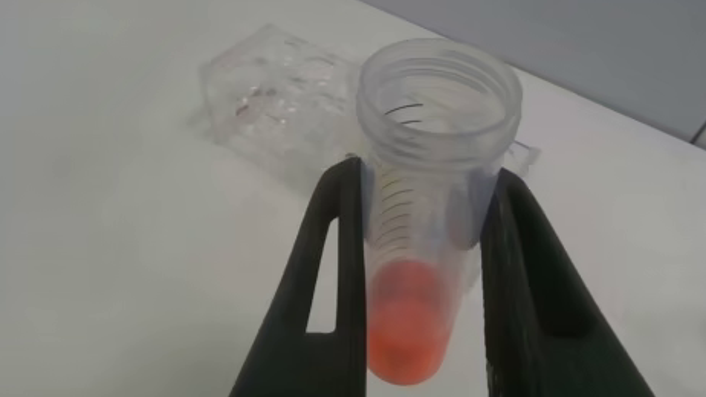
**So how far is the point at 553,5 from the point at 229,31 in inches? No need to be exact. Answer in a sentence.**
The point at 553,5 and the point at 229,31 are 13 inches apart.

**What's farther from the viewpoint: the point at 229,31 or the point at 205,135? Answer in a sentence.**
For the point at 229,31 versus the point at 205,135, the deeper object is the point at 229,31.

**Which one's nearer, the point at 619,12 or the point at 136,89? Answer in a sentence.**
Looking at the point at 619,12 and the point at 136,89, the camera sits closer to the point at 619,12.

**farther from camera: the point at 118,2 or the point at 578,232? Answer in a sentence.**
Of the point at 118,2 and the point at 578,232, the camera is farther from the point at 118,2.

